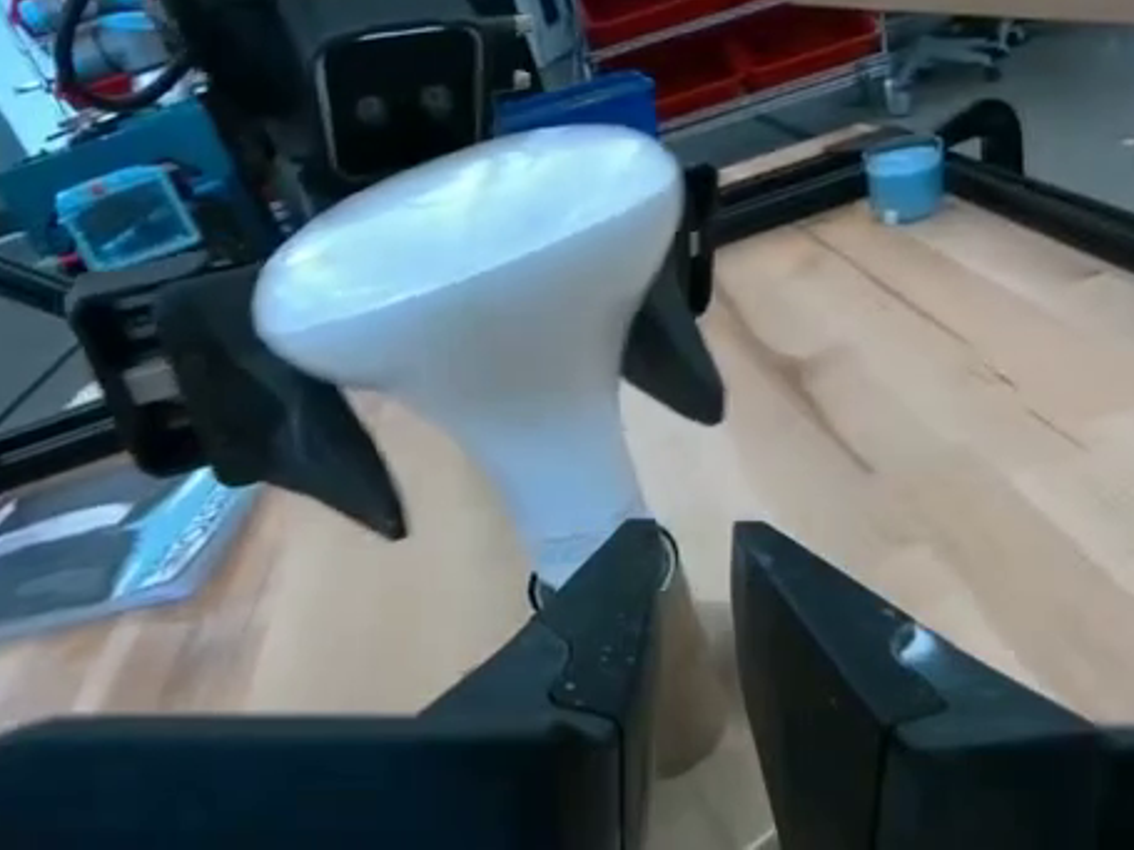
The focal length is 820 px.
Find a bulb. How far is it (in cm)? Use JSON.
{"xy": [452, 292], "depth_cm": 13.6}
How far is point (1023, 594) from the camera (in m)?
0.247
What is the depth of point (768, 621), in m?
0.085
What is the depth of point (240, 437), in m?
0.202
